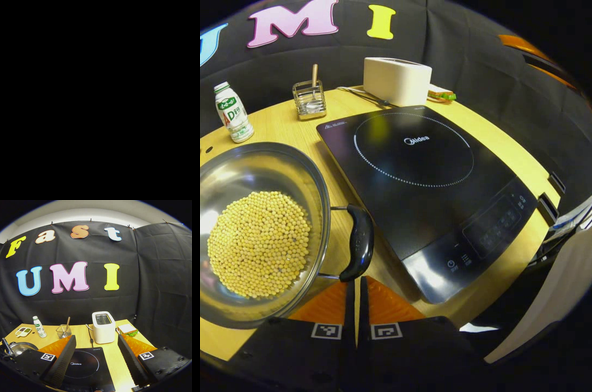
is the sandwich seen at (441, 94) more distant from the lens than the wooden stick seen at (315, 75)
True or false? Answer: true
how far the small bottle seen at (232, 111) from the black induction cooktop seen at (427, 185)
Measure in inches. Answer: Approximately 17.9 inches.
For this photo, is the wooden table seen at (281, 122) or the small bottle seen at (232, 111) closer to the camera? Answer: The small bottle is closer.
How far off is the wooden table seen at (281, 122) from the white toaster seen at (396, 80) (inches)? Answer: Estimated: 13.4 inches.
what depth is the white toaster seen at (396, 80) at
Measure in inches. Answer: I'd say 14.3 inches.
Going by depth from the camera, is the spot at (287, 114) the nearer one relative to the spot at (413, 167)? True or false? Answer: false
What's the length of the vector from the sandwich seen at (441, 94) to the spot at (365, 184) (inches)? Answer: I'd say 20.3 inches.
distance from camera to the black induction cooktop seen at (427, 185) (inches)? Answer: Roughly 8.7 inches from the viewpoint.
